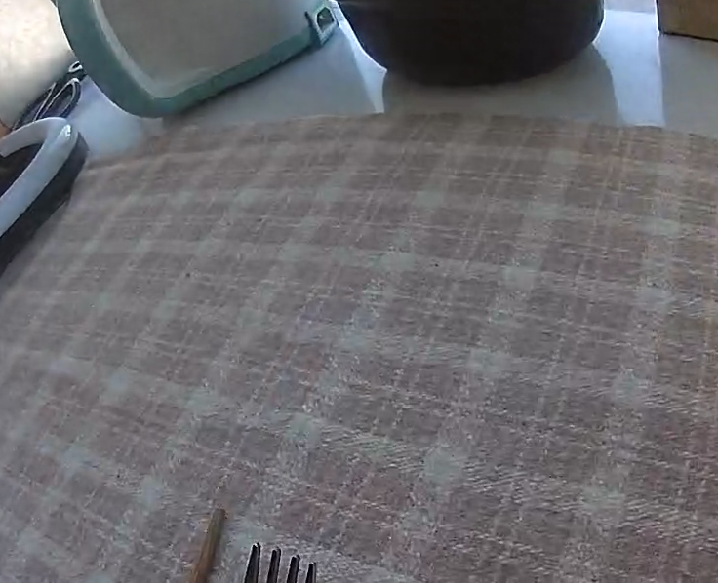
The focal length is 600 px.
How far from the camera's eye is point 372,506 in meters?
0.17

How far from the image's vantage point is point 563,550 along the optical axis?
142 mm

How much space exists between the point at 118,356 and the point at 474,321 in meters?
0.15

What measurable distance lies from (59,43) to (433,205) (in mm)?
596

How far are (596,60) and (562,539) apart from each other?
27.7 centimetres

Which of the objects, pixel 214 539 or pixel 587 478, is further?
pixel 214 539

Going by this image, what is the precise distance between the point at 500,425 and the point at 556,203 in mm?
104

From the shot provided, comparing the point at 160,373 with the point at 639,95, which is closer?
the point at 160,373

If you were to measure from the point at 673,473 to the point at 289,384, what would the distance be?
0.13 meters

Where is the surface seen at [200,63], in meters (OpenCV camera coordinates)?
(-0.104, -0.166, 0.393)

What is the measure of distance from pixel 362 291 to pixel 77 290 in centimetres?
17.1

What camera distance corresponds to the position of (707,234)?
0.20 m

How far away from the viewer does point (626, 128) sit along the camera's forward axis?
0.26 m

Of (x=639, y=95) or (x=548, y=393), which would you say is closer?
(x=548, y=393)

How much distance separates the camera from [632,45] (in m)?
0.32

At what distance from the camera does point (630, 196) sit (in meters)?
0.23

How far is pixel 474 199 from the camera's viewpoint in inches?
9.78

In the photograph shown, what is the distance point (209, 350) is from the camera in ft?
0.77

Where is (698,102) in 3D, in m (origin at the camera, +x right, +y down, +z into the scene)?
(0.172, -0.109, 0.265)

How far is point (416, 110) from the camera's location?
0.32 m

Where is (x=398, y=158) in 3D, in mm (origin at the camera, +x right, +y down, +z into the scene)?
(19, -65, 284)

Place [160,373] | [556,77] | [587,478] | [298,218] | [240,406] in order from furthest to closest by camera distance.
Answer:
[556,77] → [298,218] → [160,373] → [240,406] → [587,478]

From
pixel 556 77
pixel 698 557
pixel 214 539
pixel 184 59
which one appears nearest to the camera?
pixel 698 557
